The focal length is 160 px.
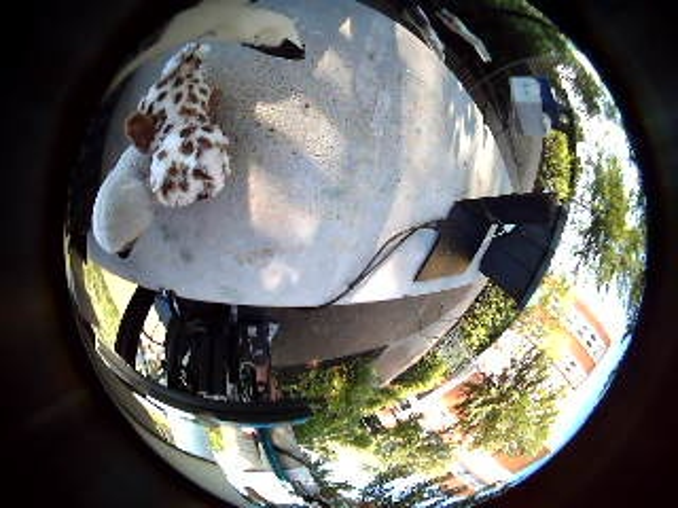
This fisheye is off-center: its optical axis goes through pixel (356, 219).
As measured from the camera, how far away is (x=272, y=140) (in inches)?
6.33

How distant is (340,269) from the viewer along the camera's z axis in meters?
0.300

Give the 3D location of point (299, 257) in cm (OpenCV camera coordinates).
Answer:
(-9.1, 3.8, 25.2)

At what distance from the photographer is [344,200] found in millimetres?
238

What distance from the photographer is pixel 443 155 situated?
282mm

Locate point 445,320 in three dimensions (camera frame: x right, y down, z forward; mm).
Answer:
(1667, 1591, 2469)

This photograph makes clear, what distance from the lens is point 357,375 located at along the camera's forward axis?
4.850 feet

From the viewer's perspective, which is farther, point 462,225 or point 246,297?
point 462,225

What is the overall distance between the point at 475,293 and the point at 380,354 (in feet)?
8.014

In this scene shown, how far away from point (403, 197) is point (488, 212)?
0.941ft

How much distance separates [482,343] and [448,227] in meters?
4.442

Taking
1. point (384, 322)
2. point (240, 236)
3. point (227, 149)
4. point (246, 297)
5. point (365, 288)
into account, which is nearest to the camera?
point (227, 149)

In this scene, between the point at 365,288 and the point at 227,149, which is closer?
the point at 227,149

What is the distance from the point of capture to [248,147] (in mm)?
152

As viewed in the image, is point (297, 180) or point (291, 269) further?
point (291, 269)

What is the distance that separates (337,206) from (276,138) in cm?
12.6

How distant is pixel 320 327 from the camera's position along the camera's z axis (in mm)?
1108

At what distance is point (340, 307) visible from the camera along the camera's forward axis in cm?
109.8

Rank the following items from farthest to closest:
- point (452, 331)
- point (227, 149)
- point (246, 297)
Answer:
point (452, 331) > point (246, 297) > point (227, 149)

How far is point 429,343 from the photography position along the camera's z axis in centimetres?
293.9

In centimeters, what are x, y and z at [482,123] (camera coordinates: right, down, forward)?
(34.2, -29.9, 29.8)

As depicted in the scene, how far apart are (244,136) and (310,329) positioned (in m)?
1.265

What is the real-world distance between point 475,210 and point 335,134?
1.283 ft
